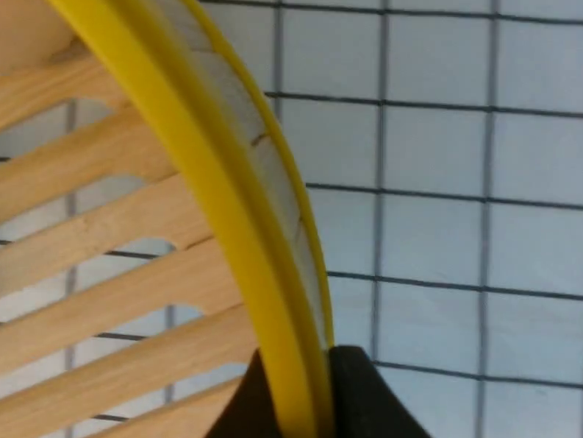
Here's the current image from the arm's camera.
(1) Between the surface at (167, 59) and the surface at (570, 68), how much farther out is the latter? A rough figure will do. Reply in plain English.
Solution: I'd say 9in.
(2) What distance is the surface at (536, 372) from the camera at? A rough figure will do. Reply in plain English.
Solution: I'd say 12in.
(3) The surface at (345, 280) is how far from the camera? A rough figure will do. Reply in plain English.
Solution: Looks like 12in.
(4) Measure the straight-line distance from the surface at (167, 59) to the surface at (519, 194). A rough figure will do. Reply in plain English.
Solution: The distance is about 10in.
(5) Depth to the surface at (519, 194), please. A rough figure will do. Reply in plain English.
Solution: It's roughly 12in from the lens.
